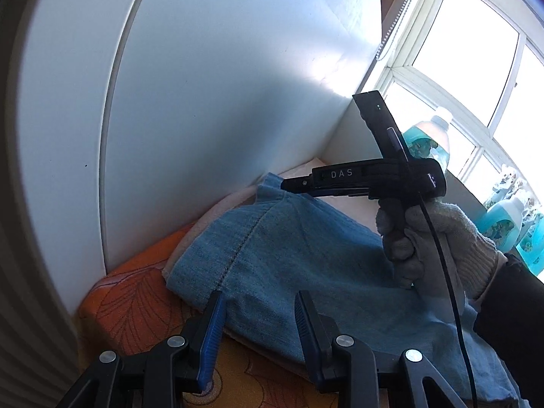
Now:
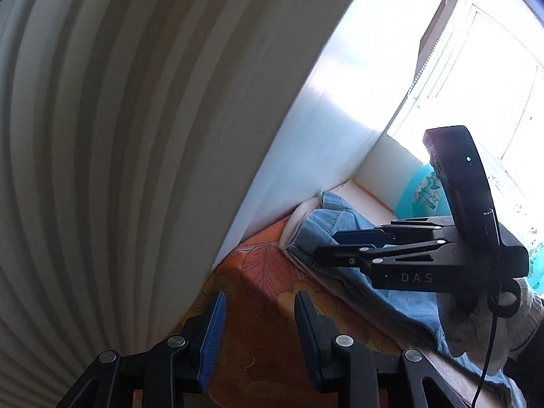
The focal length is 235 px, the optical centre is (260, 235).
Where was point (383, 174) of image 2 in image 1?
[357, 147]
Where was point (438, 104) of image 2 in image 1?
[417, 71]
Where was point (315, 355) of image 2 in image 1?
on the gripper
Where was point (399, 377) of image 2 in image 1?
on the gripper
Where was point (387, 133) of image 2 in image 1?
hidden
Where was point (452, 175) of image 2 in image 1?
moved
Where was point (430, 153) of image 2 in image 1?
moved
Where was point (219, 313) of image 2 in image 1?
on the gripper
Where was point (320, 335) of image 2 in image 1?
on the gripper
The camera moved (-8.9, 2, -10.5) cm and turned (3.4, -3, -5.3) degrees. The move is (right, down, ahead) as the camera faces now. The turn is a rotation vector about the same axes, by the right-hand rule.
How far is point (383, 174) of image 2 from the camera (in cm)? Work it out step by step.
In image 1: (357, 147)
Lens distortion: too large to triangulate
Estimated depth ~ 68.2 cm
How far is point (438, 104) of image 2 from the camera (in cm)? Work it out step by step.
In image 1: (417, 71)
Lens distortion: too large to triangulate
Estimated depth ~ 96.1 cm
